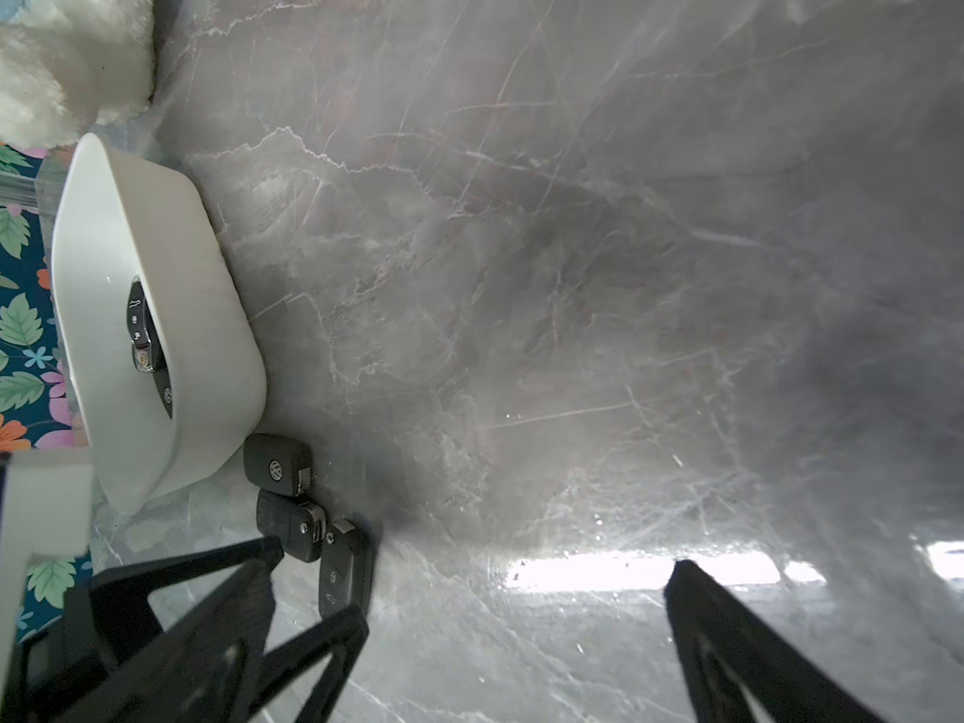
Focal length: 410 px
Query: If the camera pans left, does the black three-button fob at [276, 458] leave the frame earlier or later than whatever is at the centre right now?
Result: later
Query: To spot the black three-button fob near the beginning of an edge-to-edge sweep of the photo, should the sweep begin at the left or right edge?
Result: left
